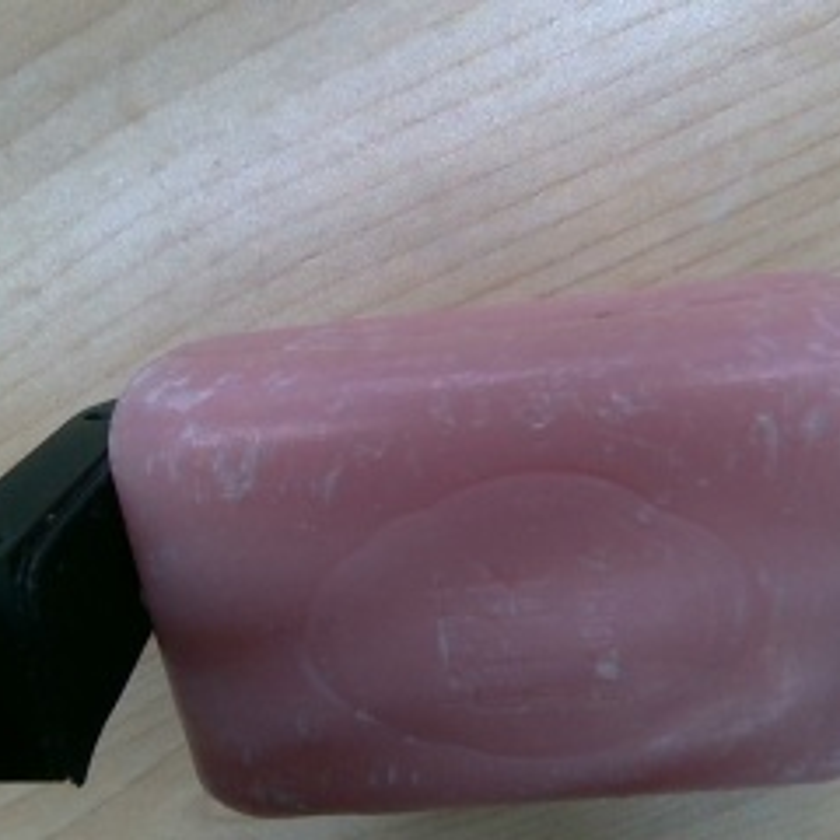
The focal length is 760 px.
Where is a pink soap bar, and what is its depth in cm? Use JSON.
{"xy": [523, 530], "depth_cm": 7.0}
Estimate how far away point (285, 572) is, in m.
0.073
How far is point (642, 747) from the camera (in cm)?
7.8
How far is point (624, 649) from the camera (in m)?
0.074
